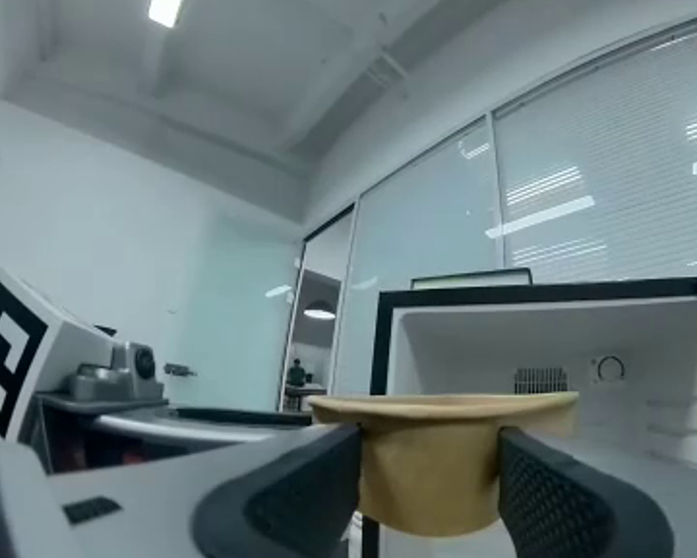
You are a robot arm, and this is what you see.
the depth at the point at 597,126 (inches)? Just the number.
29.4
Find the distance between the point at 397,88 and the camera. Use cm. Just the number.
219.4
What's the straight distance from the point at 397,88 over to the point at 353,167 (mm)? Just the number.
773
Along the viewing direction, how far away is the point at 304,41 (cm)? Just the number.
219.2
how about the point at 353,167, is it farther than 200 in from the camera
No
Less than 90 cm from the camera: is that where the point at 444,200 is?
No
